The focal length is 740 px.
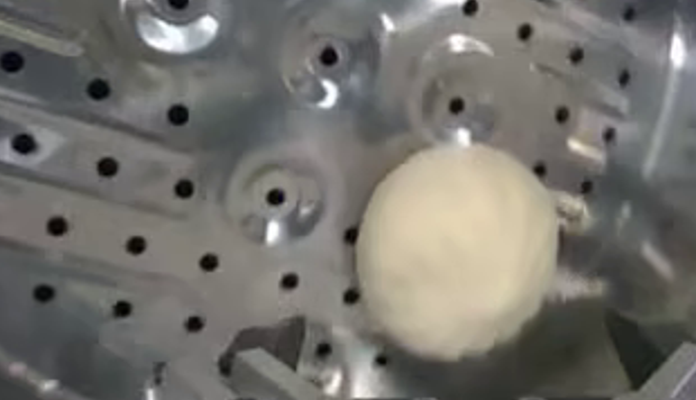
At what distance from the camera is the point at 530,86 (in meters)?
0.27

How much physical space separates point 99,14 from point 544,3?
0.489 feet

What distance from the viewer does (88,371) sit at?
0.841 feet

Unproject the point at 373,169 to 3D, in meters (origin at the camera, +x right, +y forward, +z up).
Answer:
(0.010, 0.262, 0.011)

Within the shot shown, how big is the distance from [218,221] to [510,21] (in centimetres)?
12.3

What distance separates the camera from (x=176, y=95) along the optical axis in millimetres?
237

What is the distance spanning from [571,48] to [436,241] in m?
0.09

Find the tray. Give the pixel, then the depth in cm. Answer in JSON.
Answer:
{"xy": [156, 3], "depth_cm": 22.6}

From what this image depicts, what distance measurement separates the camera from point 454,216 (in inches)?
9.32

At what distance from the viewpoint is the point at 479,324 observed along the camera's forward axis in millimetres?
248

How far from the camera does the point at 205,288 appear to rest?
10.30 inches

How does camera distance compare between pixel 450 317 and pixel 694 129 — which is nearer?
pixel 450 317

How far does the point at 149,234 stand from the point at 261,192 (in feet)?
0.13

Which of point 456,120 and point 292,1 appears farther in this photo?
point 456,120

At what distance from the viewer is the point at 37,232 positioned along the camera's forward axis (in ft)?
0.79

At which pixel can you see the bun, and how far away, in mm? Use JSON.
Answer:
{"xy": [461, 250], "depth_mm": 237}

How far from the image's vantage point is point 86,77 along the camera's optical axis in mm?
229

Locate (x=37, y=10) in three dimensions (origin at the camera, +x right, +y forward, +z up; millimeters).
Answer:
(-88, 219, 55)

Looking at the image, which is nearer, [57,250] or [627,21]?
[57,250]
